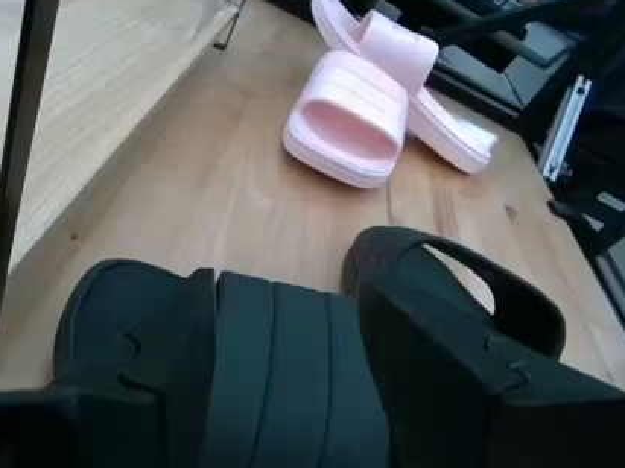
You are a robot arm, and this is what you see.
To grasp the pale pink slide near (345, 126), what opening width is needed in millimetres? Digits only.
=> 95
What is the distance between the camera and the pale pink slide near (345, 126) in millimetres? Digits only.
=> 404
